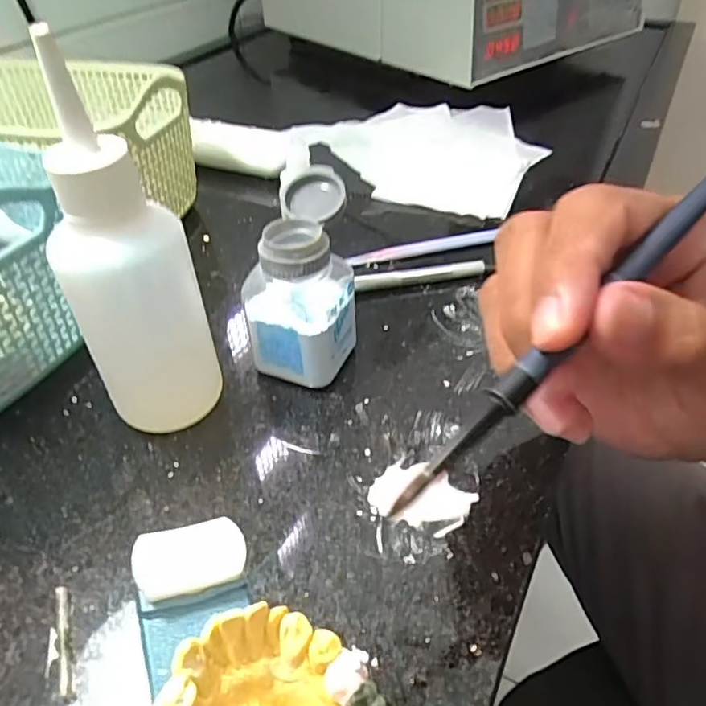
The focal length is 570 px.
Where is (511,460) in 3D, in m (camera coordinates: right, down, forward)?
(0.064, 0.043, 0.229)

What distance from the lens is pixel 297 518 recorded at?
0.212 m

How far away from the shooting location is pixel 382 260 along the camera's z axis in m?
0.338

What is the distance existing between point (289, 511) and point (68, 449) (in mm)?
101

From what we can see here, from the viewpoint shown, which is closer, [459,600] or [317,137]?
[459,600]

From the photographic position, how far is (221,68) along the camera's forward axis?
808 mm

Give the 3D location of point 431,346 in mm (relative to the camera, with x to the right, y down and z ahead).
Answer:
(39, -3, 282)

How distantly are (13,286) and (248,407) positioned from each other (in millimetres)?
108

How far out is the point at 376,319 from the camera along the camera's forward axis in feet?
0.982

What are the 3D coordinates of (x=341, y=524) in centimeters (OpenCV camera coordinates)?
(-0.4, 6.4, 21.0)

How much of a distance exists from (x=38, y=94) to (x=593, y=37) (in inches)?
23.55

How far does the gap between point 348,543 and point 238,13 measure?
849 millimetres

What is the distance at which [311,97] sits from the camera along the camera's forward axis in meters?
0.737

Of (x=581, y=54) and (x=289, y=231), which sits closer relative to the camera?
(x=289, y=231)

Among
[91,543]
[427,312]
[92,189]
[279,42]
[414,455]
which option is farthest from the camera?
[279,42]

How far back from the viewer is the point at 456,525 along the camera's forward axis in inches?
8.20

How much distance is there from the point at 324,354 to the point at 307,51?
605 millimetres

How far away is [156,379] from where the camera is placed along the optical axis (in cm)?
22.6

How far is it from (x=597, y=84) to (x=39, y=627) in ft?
2.582

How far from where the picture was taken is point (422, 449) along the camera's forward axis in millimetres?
235

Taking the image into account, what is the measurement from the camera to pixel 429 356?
0.909 ft

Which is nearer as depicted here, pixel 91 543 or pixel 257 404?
pixel 91 543

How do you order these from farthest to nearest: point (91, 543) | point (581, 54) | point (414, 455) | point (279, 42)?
point (279, 42) → point (581, 54) → point (414, 455) → point (91, 543)
